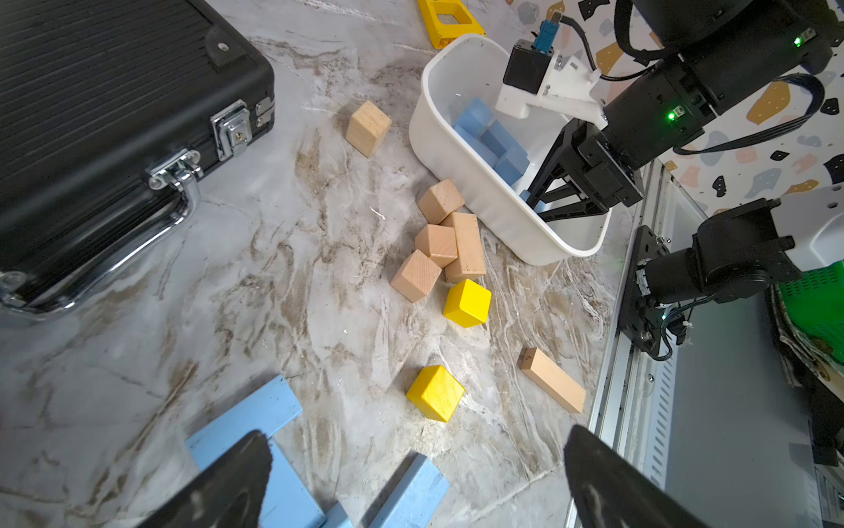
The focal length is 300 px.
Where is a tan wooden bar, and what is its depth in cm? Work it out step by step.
Pixel: (553, 380)
Opposite edges: (521, 351), (583, 407)
Size in the image = √((583 − 521)² + (407 − 351)²) = 84 px
True size ≈ 8.3 cm
Depth = focal length × true size ÷ size in the image = 300 × 8.3 ÷ 84 = 29.6 cm
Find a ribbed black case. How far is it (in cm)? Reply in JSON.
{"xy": [92, 115], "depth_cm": 15.7}
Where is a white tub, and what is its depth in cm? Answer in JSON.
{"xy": [433, 145], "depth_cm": 29.2}
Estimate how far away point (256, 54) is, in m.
0.207
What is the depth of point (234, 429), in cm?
18.2
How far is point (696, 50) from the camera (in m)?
0.193
